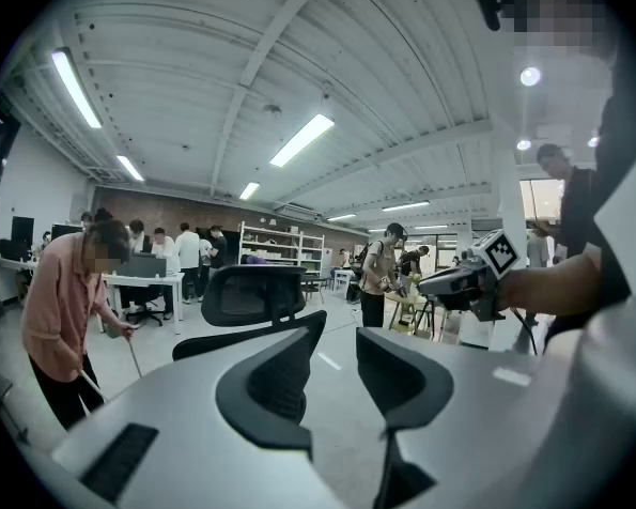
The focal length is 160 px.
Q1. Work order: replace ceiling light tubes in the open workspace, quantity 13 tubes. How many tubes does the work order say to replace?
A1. The work order says to replace 13 tubes.

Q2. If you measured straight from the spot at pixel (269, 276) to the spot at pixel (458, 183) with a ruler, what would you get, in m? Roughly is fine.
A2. 4.1

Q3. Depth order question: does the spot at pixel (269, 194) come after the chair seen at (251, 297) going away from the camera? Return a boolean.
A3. true

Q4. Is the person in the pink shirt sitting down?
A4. No, the person in the pink shirt is standing and leaning forward.

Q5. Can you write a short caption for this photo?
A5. People work and stand around a bright, open workspace with desks, shelves and a white ceiling.

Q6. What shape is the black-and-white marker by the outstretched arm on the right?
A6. The marker is square, tilted so that it looks like a diamond.

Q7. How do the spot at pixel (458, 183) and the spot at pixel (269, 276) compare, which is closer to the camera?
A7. spot at pixel (269, 276)

